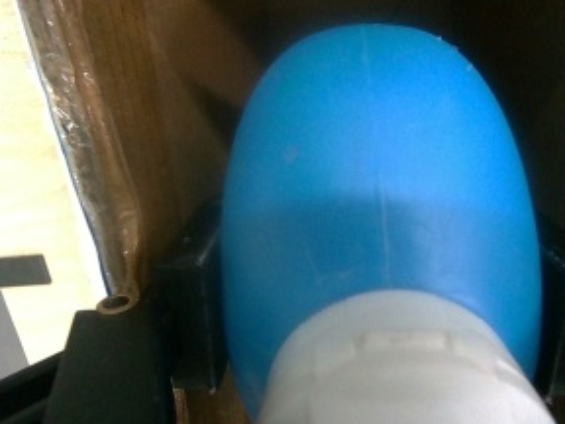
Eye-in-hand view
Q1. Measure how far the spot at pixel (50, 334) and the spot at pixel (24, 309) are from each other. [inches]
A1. 1.0 inches

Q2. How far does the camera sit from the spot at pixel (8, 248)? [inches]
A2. 11.6 inches

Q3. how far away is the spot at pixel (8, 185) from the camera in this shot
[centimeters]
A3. 27.8 centimeters

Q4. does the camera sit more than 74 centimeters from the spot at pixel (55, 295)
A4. No

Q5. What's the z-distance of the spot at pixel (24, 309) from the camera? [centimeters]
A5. 31.1 centimeters

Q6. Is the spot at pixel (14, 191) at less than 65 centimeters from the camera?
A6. Yes

